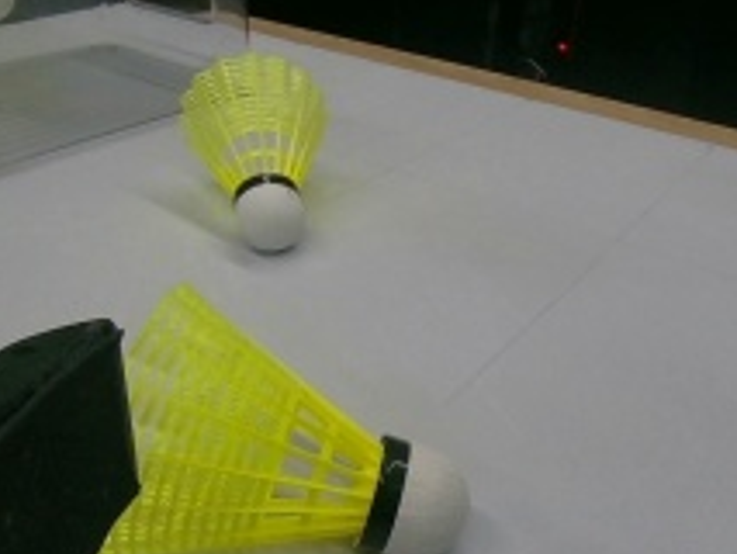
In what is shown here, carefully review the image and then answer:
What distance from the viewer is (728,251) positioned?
0.312m

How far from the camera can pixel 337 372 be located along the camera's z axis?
239 millimetres

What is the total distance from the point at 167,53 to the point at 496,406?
28.3 cm

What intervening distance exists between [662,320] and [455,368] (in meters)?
0.084

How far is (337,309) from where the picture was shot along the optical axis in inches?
10.57

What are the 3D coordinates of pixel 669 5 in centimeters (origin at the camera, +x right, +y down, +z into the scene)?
(67.1, -60.3, 165.5)

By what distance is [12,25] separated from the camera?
13.49 inches

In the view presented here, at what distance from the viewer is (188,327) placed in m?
0.163

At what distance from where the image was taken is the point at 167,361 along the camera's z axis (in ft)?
0.520

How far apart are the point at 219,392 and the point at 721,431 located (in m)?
0.149

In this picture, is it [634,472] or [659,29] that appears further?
[659,29]

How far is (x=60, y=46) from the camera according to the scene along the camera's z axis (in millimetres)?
364

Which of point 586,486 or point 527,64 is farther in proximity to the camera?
point 527,64

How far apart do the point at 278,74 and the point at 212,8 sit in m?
0.126

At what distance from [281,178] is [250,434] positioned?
0.158 meters

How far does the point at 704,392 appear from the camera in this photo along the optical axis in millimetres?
230

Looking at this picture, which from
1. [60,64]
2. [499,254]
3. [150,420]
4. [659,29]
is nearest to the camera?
[150,420]

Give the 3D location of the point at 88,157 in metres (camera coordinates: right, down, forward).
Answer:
(-0.134, -0.057, 0.380)

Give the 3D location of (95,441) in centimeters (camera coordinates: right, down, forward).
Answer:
(-2.8, 1.7, 7.9)

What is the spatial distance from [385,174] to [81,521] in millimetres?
305

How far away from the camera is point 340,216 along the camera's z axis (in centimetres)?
33.3

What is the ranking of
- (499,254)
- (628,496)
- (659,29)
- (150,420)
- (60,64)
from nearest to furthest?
(150,420)
(628,496)
(499,254)
(60,64)
(659,29)

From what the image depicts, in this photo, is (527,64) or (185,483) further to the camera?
(527,64)
